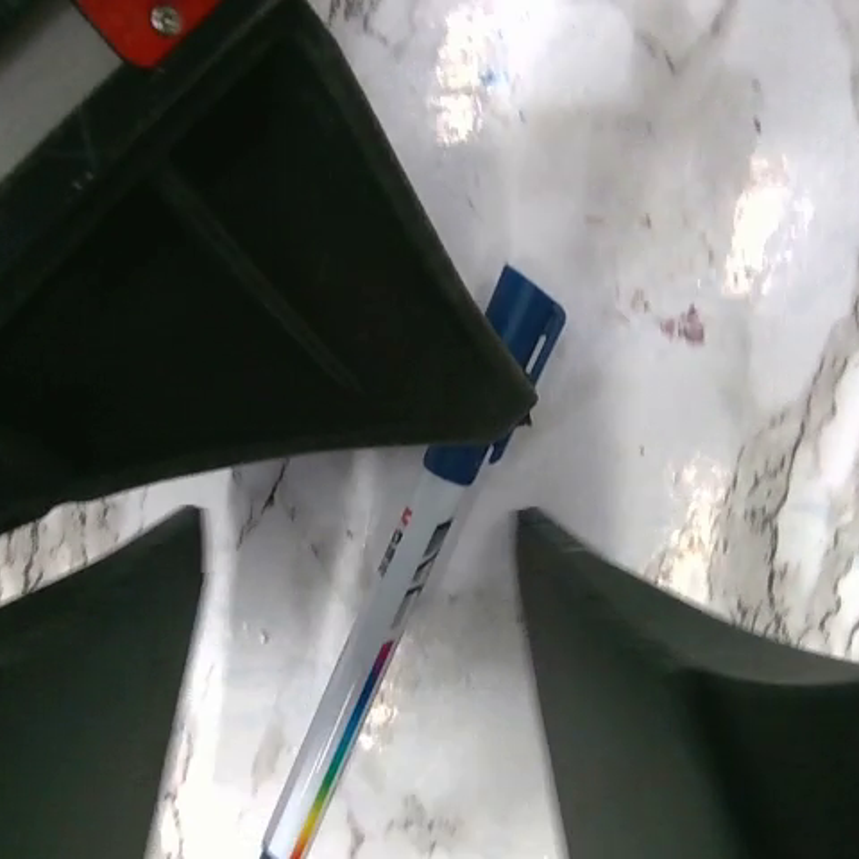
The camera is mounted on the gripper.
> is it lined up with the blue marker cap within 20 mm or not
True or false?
False
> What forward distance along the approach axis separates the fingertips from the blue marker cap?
Around 21 mm
